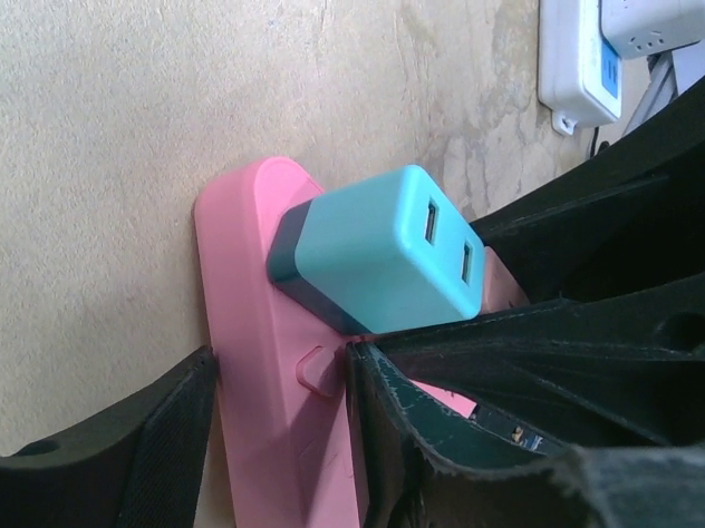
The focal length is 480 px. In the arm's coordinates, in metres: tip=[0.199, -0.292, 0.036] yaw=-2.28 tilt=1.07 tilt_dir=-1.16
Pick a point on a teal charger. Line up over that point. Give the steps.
Teal charger: pixel (376, 261)
Where the gripper would land: (287, 350)
Offset right in the picture ≈ -0.009 m (measured in the arm's xy plane; from this camera angle, the point appears right of the landing spot)
Offset up in the picture ≈ 0.025 m
Picture right, in the arm's axes = (cos(yaw), sin(yaw)) = (cos(-2.28), sin(-2.28)) = (-0.651, -0.759)
Picture up, in the arm's axes = (-sin(yaw), cos(yaw)) = (0.759, -0.651)
Move = offset right × picture right + offset up × picture up = -0.009 × (-0.651, -0.759) + 0.025 × (0.759, -0.651) = (0.025, -0.009) m
Goal = tip + move = (0.199, -0.292) + (0.025, -0.009) = (0.224, -0.301) m
Length of the move = √(0.025² + (-0.009)²) = 0.027 m
Lined up already (within 0.02 m)? 0.027 ≥ 0.02, so no
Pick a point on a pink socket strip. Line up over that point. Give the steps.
Pink socket strip: pixel (297, 492)
Where the gripper would land: (287, 350)
Offset right in the picture ≈ -0.005 m (measured in the arm's xy plane; from this camera angle, the point appears right of the landing spot)
Offset up in the picture ≈ -0.039 m
Picture right, in the arm's axes = (cos(yaw), sin(yaw)) = (cos(-2.28), sin(-2.28)) = (-0.651, -0.759)
Picture up, in the arm's axes = (-sin(yaw), cos(yaw)) = (0.759, -0.651)
Move = offset right × picture right + offset up × picture up = -0.005 × (-0.651, -0.759) + (-0.039) × (0.759, -0.651) = (-0.026, 0.029) m
Goal = tip + move = (0.199, -0.292) + (-0.026, 0.029) = (0.173, -0.263) m
Length of the move = √((-0.026)² + 0.029²) = 0.039 m
Lined up already (within 0.02 m)? 0.039 ≥ 0.02, so no
